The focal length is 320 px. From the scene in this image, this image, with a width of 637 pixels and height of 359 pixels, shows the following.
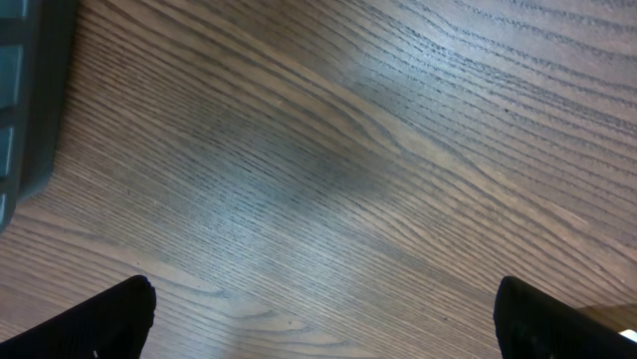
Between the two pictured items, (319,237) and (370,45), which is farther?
(319,237)

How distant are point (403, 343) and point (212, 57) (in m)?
0.238

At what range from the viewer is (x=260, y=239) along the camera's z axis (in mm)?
215

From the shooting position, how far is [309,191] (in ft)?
0.655

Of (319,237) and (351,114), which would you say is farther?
(319,237)

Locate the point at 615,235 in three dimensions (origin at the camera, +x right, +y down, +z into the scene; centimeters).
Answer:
(18.7, 3.5, 20.3)

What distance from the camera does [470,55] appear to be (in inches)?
6.51

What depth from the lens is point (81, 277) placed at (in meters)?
0.235

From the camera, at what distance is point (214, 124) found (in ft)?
0.608

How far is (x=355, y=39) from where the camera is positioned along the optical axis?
0.540 feet

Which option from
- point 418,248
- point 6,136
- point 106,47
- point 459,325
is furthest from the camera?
point 459,325

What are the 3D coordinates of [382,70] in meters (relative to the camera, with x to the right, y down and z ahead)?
(0.033, -0.058, 0.170)

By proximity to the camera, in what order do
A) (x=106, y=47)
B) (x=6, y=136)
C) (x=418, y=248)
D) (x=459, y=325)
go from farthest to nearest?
1. (x=459, y=325)
2. (x=418, y=248)
3. (x=106, y=47)
4. (x=6, y=136)

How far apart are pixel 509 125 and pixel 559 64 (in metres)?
0.037

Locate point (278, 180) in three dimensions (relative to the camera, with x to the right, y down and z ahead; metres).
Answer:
(-0.026, 0.000, 0.198)

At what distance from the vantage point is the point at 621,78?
167 millimetres

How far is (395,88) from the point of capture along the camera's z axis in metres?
0.173

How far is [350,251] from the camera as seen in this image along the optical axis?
216 mm

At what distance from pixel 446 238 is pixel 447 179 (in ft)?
0.139

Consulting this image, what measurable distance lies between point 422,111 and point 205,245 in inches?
6.40

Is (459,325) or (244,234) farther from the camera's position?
(459,325)

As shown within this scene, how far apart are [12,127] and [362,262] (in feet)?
0.647

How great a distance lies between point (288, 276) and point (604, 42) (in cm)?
22.4
